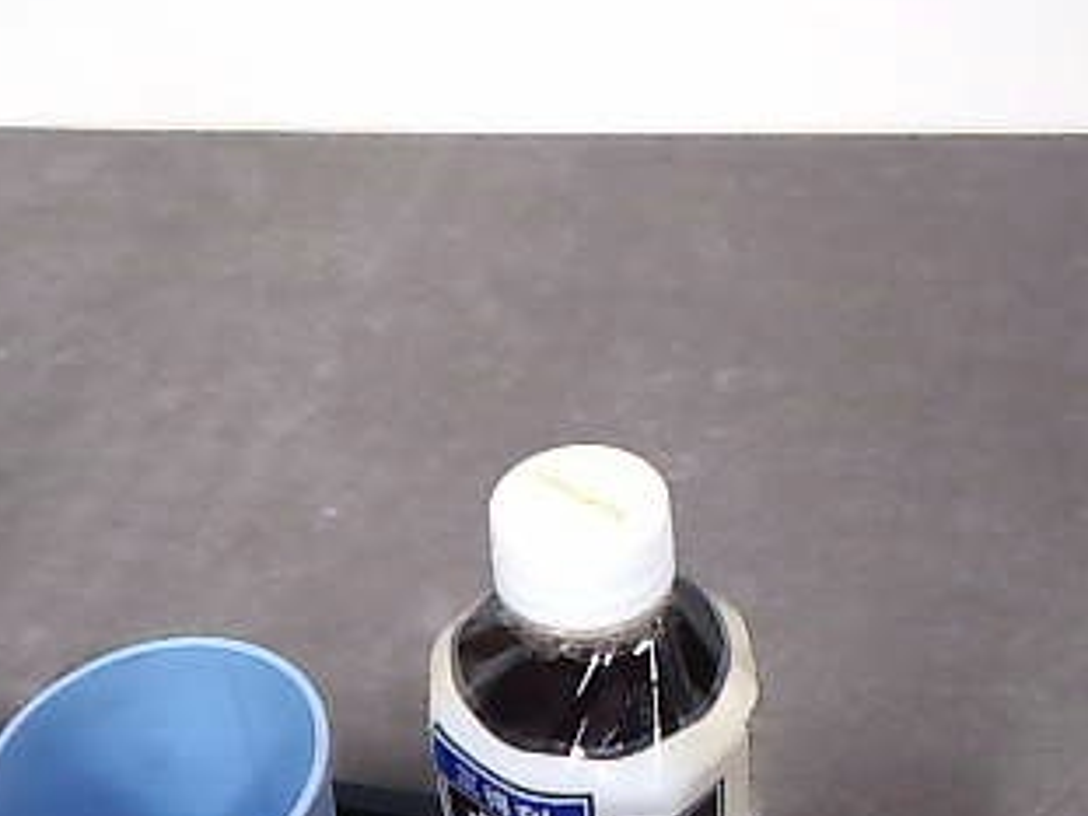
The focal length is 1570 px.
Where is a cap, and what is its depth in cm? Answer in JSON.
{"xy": [582, 509], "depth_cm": 26.3}
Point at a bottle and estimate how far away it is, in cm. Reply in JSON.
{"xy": [596, 681], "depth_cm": 26.9}
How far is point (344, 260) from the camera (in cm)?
72.3
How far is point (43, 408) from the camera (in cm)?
66.3
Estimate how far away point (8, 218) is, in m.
0.784
